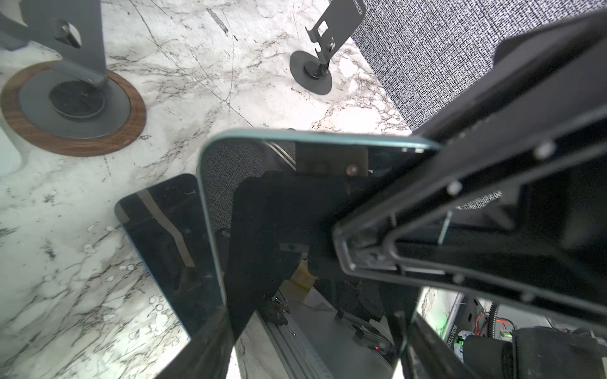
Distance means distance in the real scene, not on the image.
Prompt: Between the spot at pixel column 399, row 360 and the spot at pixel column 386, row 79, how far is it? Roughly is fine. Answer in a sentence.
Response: The spot at pixel column 399, row 360 lies at a distance from the spot at pixel column 386, row 79 of about 579 millimetres.

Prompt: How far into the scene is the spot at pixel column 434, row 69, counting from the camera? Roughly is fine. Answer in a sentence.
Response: The camera sees the spot at pixel column 434, row 69 at a depth of 457 millimetres.

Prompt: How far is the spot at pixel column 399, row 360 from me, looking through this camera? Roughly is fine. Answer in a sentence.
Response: The spot at pixel column 399, row 360 is at a depth of 77 millimetres.

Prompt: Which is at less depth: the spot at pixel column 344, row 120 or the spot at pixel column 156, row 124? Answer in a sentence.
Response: Out of the spot at pixel column 344, row 120 and the spot at pixel column 156, row 124, closest to the camera is the spot at pixel column 156, row 124.

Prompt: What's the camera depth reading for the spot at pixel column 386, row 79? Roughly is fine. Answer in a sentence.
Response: Seen from the camera, the spot at pixel column 386, row 79 lies at a depth of 532 millimetres.

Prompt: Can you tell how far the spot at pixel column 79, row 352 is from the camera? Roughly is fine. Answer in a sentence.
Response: The distance from the camera to the spot at pixel column 79, row 352 is 154 millimetres.

